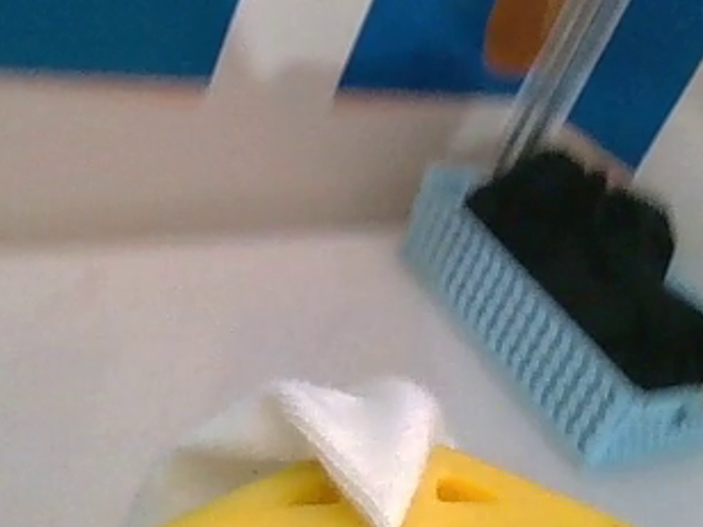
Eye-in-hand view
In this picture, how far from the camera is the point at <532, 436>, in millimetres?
687 millimetres
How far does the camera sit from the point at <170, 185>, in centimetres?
69.9 centimetres
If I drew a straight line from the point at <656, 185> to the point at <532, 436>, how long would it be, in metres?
0.301 metres
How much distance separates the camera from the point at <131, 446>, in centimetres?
53.6 centimetres
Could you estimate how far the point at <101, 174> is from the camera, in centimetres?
65.3 centimetres
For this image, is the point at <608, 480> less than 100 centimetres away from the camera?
yes
